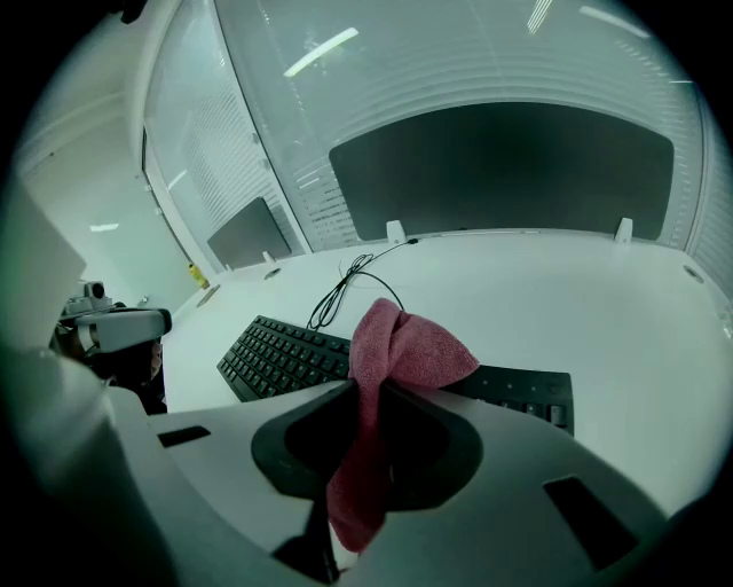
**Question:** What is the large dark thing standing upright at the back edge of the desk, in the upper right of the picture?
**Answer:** It is a dark divider panel with rounded corners, held up by white brackets.

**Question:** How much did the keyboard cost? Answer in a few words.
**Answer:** Can't tell from the photo.

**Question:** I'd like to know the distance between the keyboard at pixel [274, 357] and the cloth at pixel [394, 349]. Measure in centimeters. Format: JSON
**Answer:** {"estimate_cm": 17.4}

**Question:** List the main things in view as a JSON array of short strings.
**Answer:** ["robot gripper", "cloth", "keyboard", "cable", "white desk", "dark divider panel", "glass partition", "window blinds", "small yellow object"]

